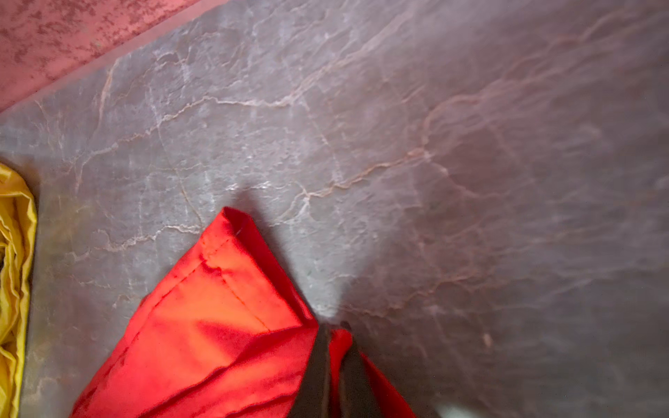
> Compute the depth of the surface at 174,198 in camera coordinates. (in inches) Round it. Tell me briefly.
Roughly 6 inches.
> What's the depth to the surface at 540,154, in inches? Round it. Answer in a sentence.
I'd estimate 3 inches.
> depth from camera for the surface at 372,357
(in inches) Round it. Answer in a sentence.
It's roughly 4 inches from the lens.
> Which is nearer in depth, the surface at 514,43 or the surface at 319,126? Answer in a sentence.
The surface at 514,43 is the nearer one.
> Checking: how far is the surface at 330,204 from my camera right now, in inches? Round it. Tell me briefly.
About 4 inches from the camera.
